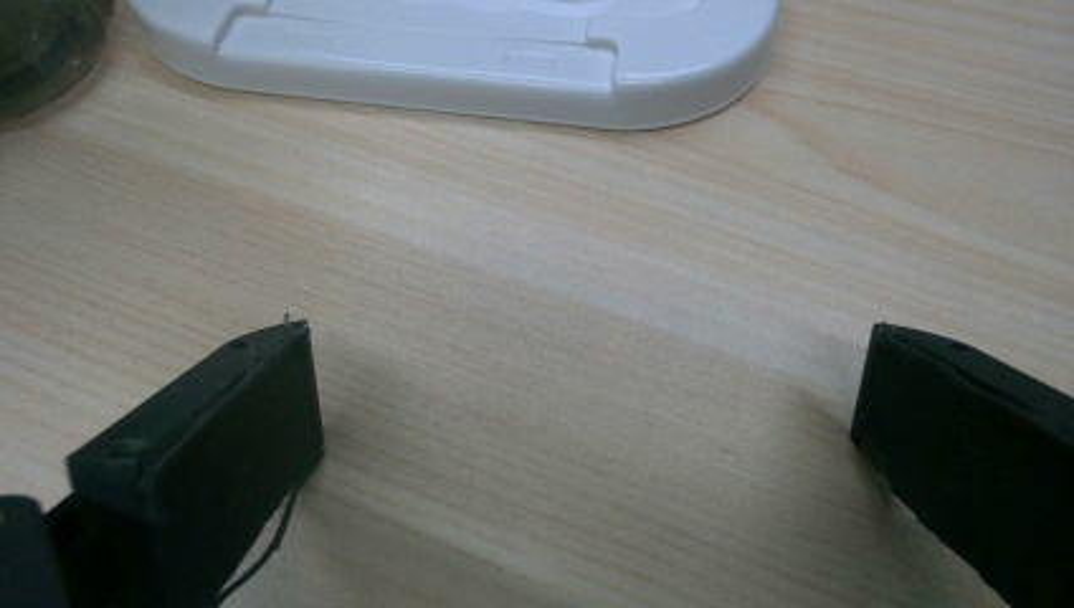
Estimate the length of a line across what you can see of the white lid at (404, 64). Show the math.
True span ≈ 14.6 cm
Endpoints: (168, 64), (763, 64)
Span in pixels = 763 − 168 = 595 px
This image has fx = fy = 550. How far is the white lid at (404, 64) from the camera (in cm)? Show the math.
Depth = focal length × true span / span in pixels = 550 × 14.6 / 595 = 13.5 cm
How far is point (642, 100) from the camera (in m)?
0.123
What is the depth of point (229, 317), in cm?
10.9
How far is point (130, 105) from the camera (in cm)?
13.5
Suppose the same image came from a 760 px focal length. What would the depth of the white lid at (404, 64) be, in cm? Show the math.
Depth = focal length × true span / span in pixels = 760 × 14.6 / 595 = 18.6 cm
